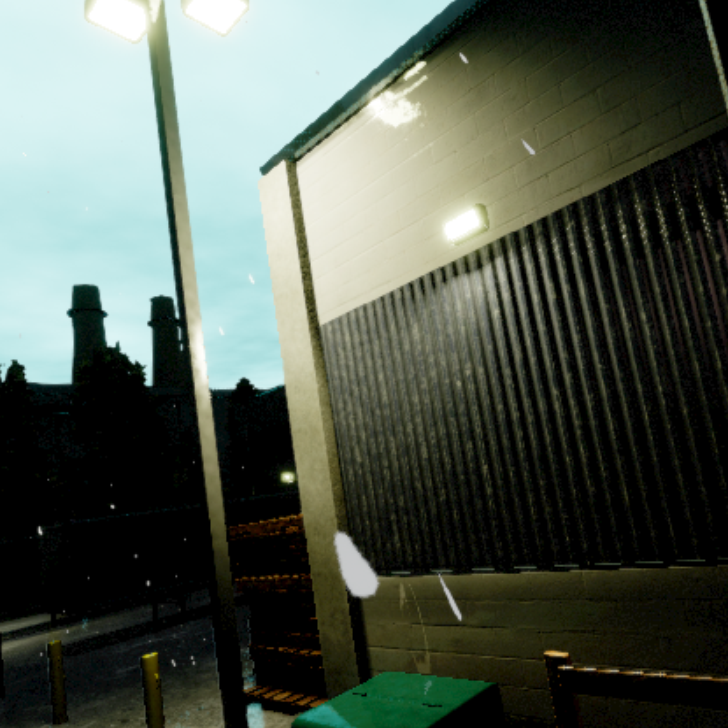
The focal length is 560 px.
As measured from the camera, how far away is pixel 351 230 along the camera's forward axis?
25.4 feet

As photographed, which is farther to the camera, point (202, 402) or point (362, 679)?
point (362, 679)

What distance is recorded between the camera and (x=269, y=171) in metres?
8.97

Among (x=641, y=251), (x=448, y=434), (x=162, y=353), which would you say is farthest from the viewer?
(x=162, y=353)

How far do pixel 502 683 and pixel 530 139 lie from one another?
5717 mm

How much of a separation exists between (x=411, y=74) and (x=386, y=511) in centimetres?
537

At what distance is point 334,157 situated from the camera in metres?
8.09

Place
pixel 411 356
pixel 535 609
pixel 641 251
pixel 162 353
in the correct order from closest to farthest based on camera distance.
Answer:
1. pixel 641 251
2. pixel 535 609
3. pixel 411 356
4. pixel 162 353

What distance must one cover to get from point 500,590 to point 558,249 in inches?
141

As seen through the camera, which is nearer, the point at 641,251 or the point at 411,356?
the point at 641,251

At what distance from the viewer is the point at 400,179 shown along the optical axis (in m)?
7.15

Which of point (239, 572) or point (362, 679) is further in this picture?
point (239, 572)

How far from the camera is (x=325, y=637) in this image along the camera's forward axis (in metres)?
7.39

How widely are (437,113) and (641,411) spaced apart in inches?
165

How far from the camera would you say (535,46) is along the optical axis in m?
5.88

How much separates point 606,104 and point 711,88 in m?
0.92

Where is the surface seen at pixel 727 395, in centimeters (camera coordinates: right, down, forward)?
(299, 26, 430)

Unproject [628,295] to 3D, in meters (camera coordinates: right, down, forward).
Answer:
(2.43, -0.62, 4.97)

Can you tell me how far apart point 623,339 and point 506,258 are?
5.19ft

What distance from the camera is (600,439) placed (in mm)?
5042

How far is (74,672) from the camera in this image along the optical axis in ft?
44.1

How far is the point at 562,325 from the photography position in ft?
17.8

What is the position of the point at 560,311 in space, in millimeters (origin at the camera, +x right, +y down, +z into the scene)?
(1966, -513, 5446)
